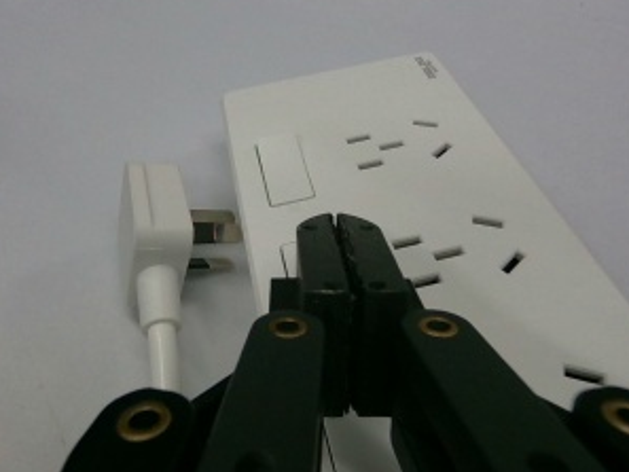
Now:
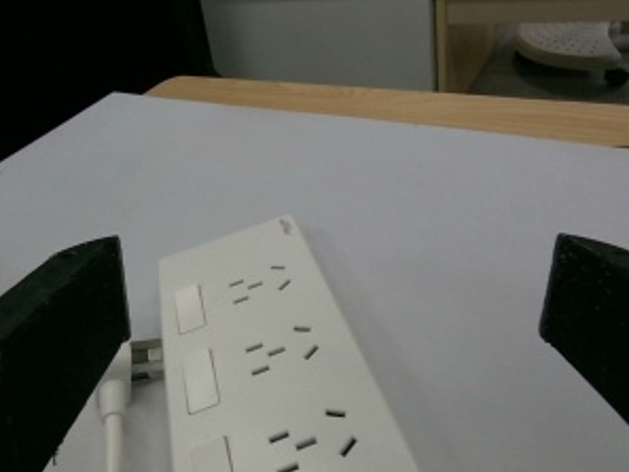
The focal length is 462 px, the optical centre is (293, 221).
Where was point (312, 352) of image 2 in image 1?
[515, 263]
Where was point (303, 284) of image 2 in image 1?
[474, 153]
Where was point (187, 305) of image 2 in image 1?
[280, 163]
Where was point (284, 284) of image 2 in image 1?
[442, 149]
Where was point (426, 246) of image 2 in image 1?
out of view
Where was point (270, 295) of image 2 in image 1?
[419, 163]
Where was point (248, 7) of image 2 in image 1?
out of view
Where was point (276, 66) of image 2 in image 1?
out of view
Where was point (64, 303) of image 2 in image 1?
on the gripper
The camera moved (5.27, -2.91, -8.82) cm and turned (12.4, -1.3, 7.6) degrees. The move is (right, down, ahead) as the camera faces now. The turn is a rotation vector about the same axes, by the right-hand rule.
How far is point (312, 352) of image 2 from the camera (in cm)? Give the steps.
Match in image 1: (515, 263)
Lens distortion: small
With the camera's turn undone = (515, 263) rotated by (-12.4, 1.3, -7.6) degrees = (547, 336)
Parallax in x = 547 − 312 = 235 px
Pixels from centre = 547 − 293 = 254 px
Depth = (focal length × move right − pixels from centre × move ahead) ÷ parallax = (462 × 5.27 − 254 × (-8.82)) ÷ 235 = (2434.74 − (-2240.28)) ÷ 235 = 4675.02 ÷ 235 = 19.9 cm
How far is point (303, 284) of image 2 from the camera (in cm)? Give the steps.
Match in image 1: (474, 153)
Lens distortion: small
With the camera's turn undone = (474, 153) rotated by (-12.4, 1.3, -7.6) degrees = (480, 229)
Parallax in x = 480 − 303 = 177 px
Pixels from centre = 480 − 293 = 187 px
Depth = (focal length × move right − pixels from centre × move ahead) ÷ parallax = (462 × 5.27 − 187 × (-8.82)) ÷ 177 = (2434.74 − (-1649.34)) ÷ 177 = 4084.08 ÷ 177 = 23.1 cm
